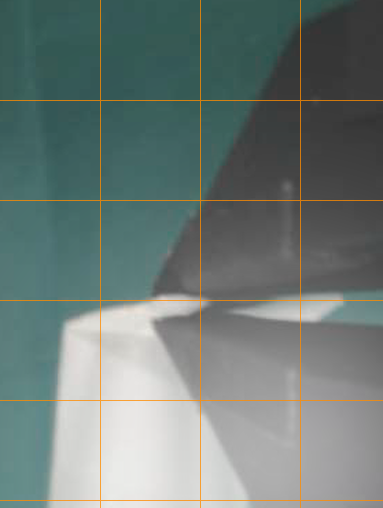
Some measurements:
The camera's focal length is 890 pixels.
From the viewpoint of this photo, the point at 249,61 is 13.5 inches away.
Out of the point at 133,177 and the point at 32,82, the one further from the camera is the point at 32,82.
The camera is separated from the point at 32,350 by 16.4 inches.
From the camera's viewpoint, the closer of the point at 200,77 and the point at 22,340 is the point at 200,77.
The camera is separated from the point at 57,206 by 16.4 inches.
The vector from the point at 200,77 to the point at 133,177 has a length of 2.0 inches.
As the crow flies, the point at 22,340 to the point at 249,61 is 6.8 inches.
